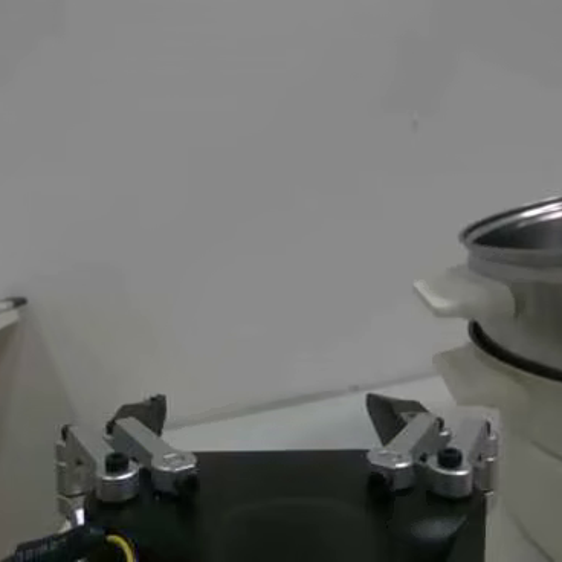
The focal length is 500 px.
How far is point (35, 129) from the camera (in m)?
0.643
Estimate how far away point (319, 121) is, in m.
0.619
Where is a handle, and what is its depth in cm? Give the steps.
Position in the image: (458, 295)
Edge pixels: (416, 291), (510, 291)
Apparent span = 510 − 416 = 94 px
Physical span ≈ 6.2 cm
Depth = focal length × physical span ÷ apparent span = 500 × 6.2 ÷ 94 = 33.0 cm
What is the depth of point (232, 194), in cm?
64.2
